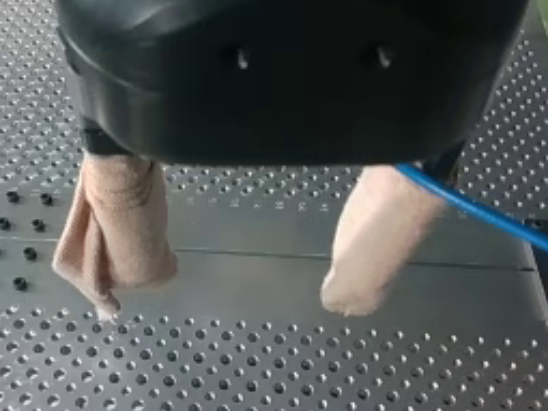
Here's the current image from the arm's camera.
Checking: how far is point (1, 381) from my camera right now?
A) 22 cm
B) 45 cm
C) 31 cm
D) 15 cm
B) 45 cm
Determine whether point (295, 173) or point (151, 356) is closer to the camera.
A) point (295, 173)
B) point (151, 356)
B) point (151, 356)
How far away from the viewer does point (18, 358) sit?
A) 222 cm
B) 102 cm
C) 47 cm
C) 47 cm
